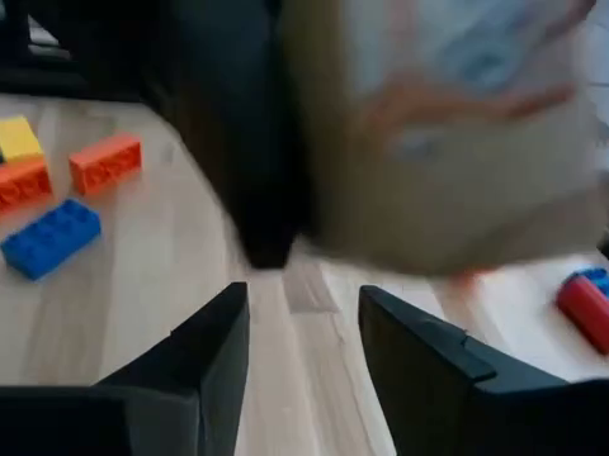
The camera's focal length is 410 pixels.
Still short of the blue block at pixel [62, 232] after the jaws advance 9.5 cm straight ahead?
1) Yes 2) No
1
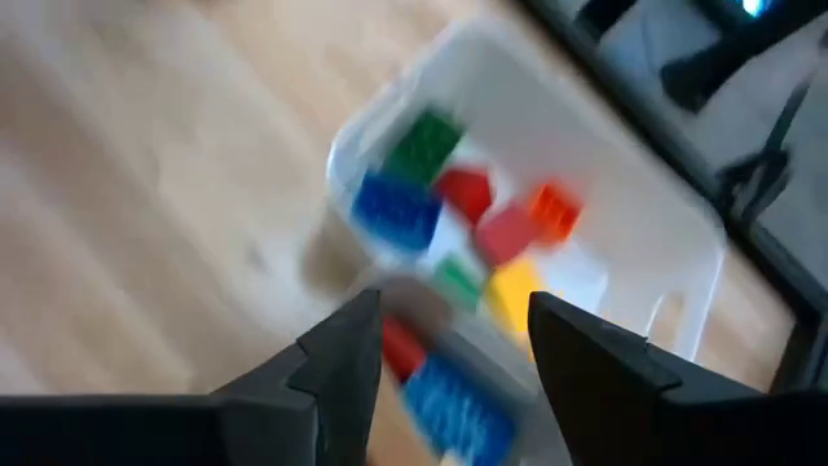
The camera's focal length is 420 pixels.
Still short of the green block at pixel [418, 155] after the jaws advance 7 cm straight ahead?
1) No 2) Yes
2
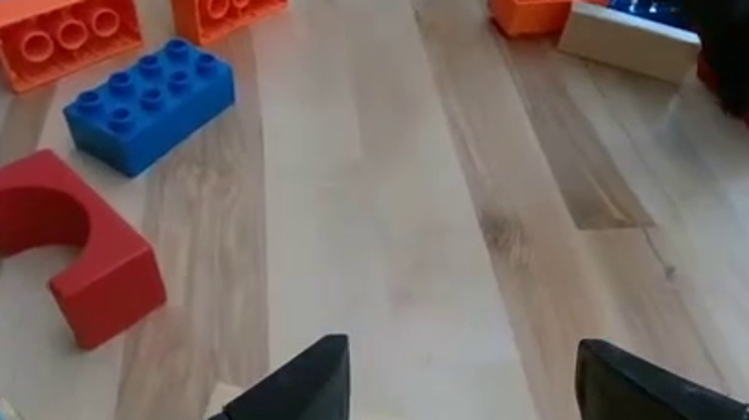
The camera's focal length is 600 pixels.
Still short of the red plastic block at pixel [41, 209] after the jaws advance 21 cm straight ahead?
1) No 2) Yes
1
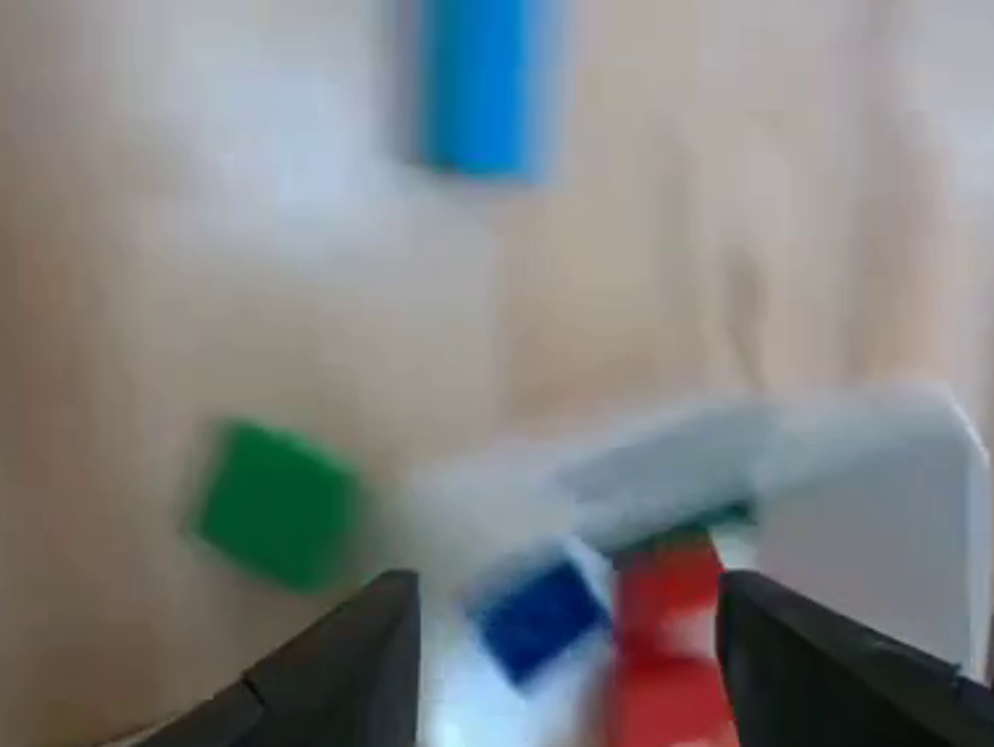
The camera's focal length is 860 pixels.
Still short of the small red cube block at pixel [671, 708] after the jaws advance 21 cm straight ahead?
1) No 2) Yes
1
